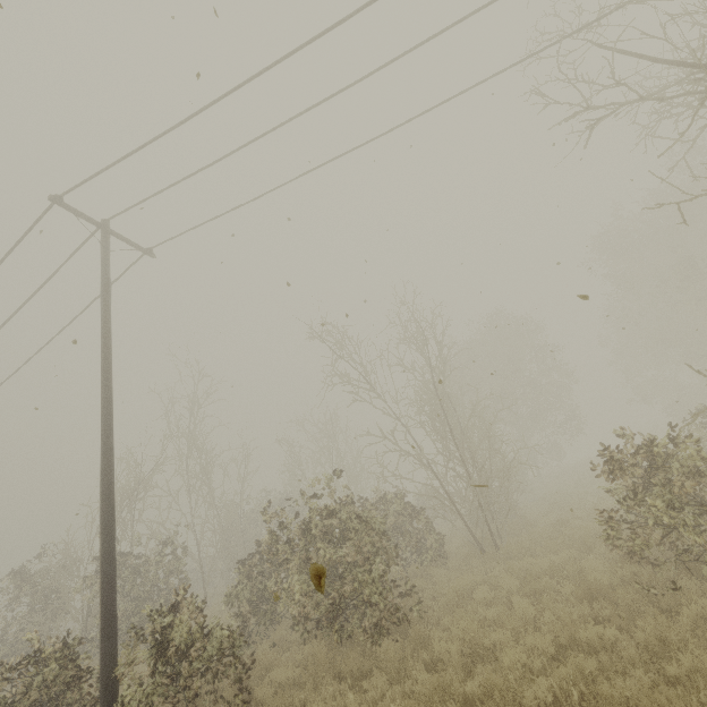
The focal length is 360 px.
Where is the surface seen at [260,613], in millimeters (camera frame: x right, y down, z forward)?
(-2862, 7983, 11003)

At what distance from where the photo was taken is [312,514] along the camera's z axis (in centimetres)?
911

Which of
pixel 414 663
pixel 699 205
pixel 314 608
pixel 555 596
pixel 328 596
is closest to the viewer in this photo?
pixel 414 663

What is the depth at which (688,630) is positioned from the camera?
17.1 feet

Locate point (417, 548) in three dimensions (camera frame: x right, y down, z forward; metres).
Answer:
(2.32, 7.10, 13.04)

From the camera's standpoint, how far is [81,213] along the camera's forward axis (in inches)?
382

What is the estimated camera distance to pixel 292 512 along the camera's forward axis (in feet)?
76.6

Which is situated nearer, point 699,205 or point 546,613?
point 546,613

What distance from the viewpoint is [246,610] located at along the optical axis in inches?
400

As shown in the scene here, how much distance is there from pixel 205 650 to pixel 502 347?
31.2 m

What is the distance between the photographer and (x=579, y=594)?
267 inches

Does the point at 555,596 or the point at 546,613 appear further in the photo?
the point at 555,596

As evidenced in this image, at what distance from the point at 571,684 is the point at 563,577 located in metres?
4.10

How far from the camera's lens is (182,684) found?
6087 mm

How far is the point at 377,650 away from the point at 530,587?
3579mm

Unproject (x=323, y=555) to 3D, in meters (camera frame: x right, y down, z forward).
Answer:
(-0.73, 4.91, 8.72)

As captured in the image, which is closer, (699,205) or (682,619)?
(682,619)

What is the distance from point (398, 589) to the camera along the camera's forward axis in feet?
37.9

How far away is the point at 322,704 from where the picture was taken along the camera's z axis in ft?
18.0

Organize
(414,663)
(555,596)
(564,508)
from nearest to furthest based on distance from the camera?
1. (414,663)
2. (555,596)
3. (564,508)

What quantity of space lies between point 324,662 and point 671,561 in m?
7.10

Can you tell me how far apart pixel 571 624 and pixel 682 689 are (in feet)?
7.46
